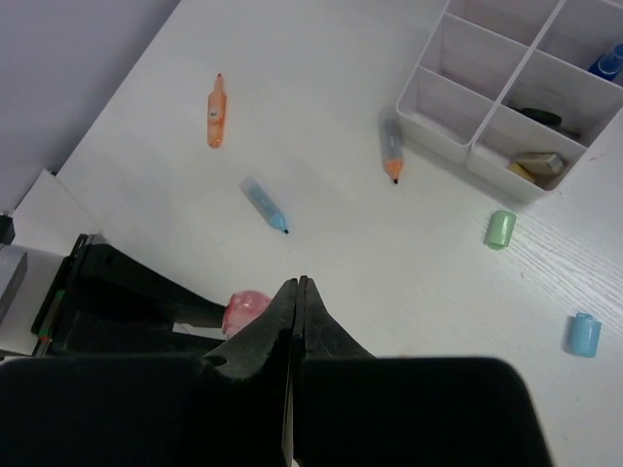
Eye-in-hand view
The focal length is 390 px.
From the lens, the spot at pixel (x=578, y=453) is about 15.9in away.
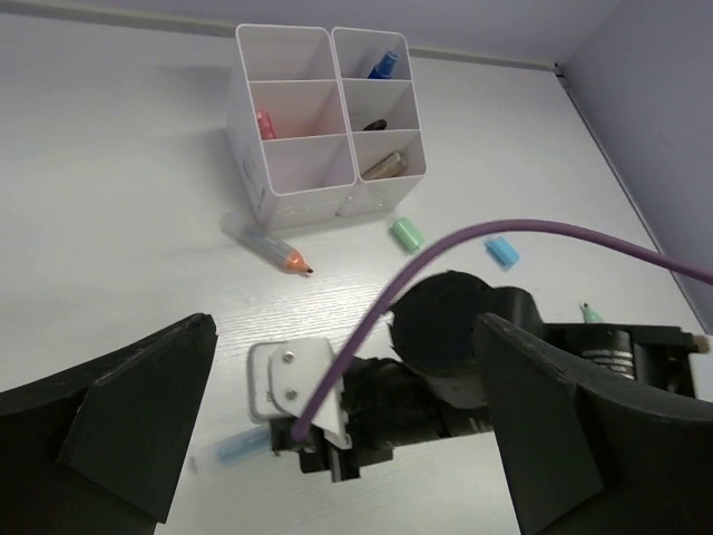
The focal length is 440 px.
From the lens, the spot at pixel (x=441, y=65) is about 28.1in away.
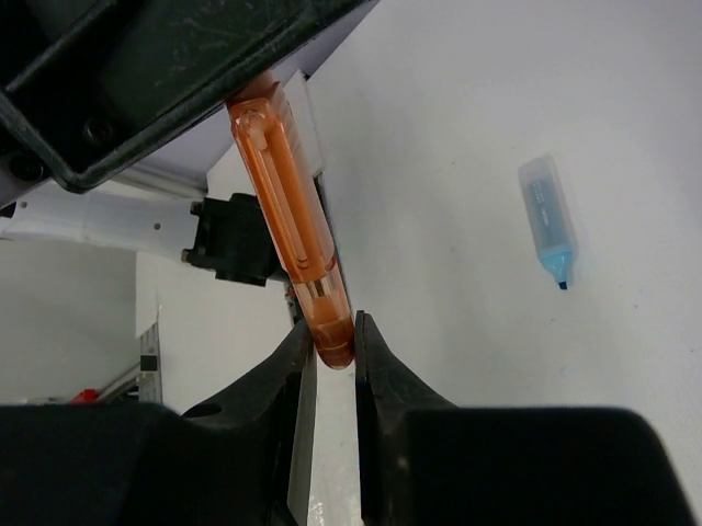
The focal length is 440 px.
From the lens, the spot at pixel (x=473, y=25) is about 16.0in away.
